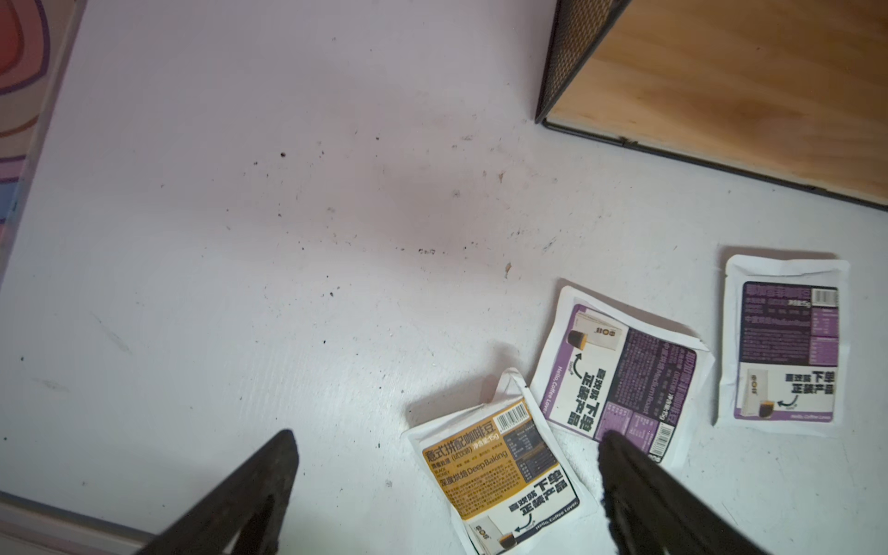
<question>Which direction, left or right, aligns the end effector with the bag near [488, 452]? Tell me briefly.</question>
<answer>To line up with the bag near [488, 452], the gripper must shift right.</answer>
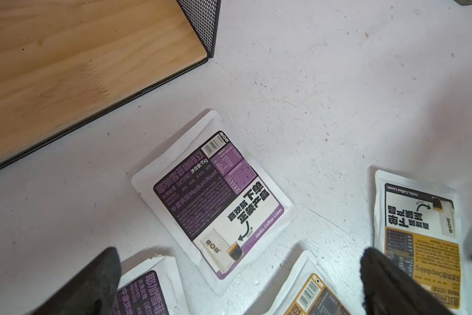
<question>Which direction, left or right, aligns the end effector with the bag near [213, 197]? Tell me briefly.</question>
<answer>To line up with the bag near [213, 197], the gripper must shift left.</answer>
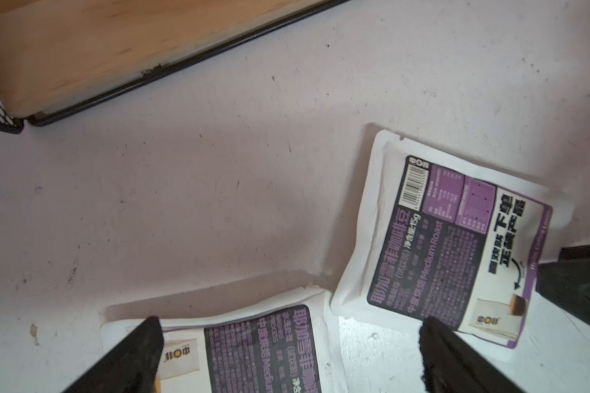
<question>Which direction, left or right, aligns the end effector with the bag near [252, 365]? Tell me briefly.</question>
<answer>To line up with the bag near [252, 365], the gripper must shift left.</answer>
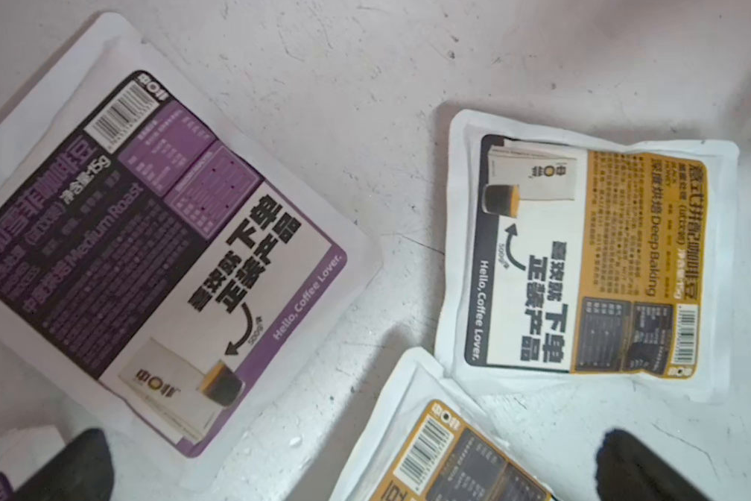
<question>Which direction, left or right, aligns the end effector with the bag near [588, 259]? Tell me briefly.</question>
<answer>To line up with the bag near [588, 259], the gripper must shift right.</answer>
